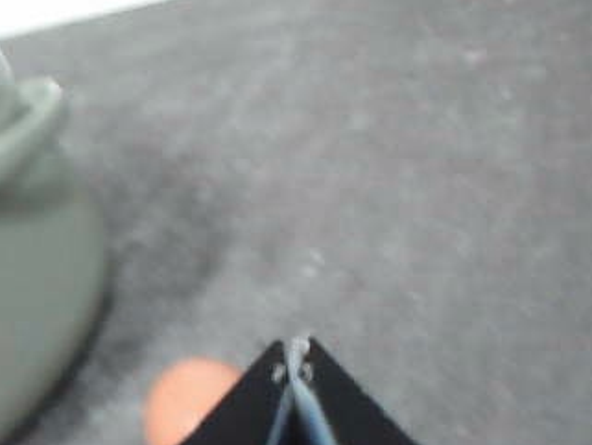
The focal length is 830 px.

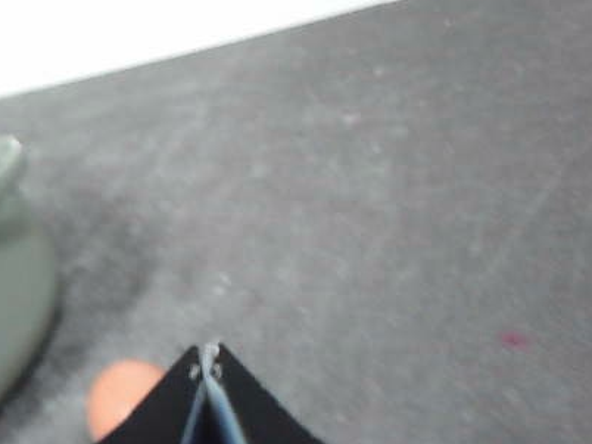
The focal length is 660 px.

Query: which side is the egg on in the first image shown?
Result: left
